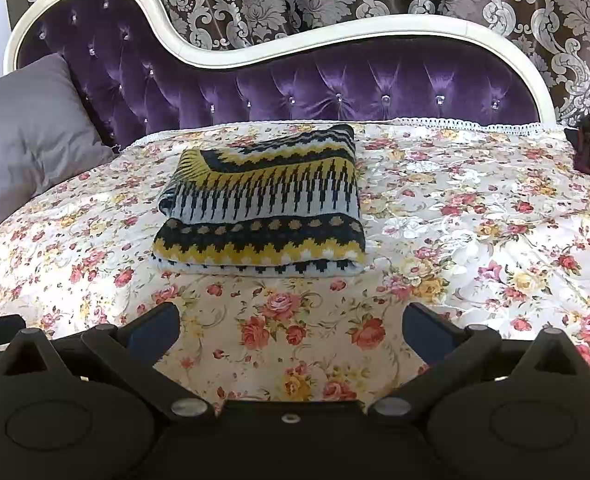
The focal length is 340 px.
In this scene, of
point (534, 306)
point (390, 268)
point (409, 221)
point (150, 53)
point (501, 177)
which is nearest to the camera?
point (534, 306)

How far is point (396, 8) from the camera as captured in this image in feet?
1.626

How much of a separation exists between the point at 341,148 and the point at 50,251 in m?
0.409

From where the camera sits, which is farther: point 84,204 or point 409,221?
point 84,204

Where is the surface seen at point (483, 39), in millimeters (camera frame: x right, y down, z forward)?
(322, -337, 447)

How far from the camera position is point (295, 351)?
0.773 feet

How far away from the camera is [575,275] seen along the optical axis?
21.5 centimetres

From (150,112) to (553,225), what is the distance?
2.647 feet

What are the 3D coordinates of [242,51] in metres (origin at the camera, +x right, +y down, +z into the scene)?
(-0.110, -0.394, 0.638)

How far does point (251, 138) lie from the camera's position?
0.596 m

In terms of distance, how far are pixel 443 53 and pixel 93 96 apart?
2.585 ft

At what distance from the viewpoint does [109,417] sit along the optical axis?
0.161 feet

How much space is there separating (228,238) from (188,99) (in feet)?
1.791

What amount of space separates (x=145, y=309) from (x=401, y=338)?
8.69 inches

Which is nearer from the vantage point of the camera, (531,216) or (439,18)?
(531,216)

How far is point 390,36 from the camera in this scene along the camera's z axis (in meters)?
0.504

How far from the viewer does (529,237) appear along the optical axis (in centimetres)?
25.5

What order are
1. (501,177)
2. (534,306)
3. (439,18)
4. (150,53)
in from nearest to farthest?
(534,306) → (501,177) → (439,18) → (150,53)

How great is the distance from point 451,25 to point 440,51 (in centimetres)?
5.6

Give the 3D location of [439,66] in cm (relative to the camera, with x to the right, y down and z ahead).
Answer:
(24.1, -28.7, 48.5)

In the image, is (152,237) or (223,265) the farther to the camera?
(152,237)

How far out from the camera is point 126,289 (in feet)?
1.023

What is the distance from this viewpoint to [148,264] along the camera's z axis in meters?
0.332
